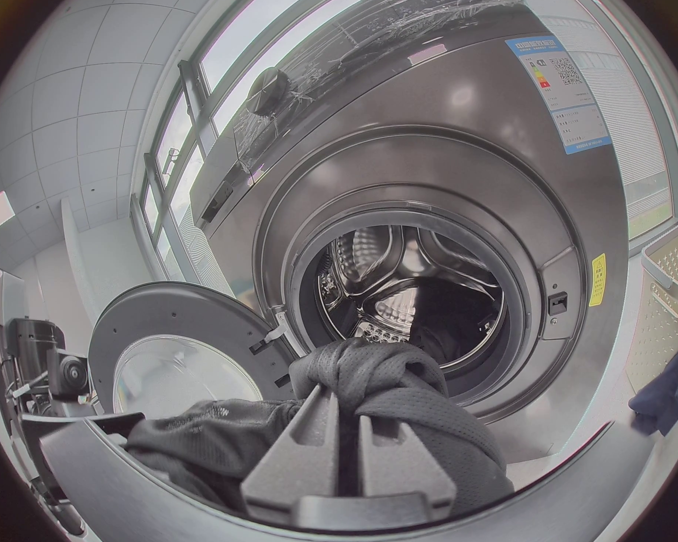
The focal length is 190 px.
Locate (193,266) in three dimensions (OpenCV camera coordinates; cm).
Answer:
(-184.7, -5.9, 209.9)

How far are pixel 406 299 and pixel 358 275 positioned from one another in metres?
0.155

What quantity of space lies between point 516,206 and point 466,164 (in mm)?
57

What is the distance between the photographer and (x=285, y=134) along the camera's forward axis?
0.179 meters

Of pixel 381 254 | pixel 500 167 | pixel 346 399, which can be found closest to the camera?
pixel 346 399

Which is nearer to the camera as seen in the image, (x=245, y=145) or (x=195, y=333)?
(x=245, y=145)

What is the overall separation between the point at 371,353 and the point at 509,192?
6.69 inches

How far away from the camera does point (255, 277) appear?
310 mm

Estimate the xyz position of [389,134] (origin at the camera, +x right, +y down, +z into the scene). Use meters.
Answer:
(0.044, -0.120, 0.144)

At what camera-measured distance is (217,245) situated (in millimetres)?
332

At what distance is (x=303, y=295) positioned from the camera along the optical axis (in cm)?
29.4

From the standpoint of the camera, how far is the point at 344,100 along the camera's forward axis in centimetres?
14.1

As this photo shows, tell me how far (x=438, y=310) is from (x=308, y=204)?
1.441 feet

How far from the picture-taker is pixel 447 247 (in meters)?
0.415

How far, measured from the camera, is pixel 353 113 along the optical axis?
0.145 metres

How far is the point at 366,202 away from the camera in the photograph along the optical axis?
0.608 ft

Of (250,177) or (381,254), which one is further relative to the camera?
(381,254)

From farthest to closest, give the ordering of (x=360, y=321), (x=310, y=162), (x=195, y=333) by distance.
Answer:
(x=360, y=321), (x=195, y=333), (x=310, y=162)

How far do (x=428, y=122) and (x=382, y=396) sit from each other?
18.8cm

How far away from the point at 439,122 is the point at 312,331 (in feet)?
1.073

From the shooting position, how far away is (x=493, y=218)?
136 mm

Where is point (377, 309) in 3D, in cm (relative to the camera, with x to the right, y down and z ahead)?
(12.0, 12.1, 58.9)
